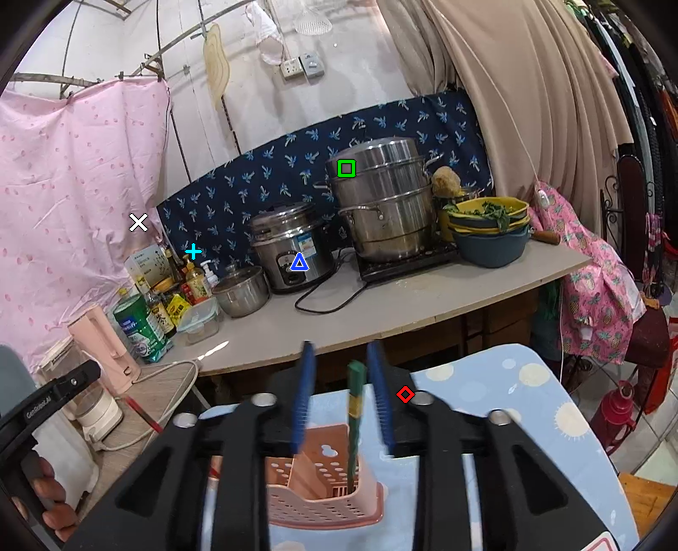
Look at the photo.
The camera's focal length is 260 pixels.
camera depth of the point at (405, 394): 8.1 cm.
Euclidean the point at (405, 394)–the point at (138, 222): 120.8 cm.
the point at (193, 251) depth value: 108.6 cm.
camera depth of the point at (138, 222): 85.0 cm.
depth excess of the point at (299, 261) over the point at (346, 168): 15.4 cm.
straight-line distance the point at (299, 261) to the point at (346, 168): 31.1 cm.
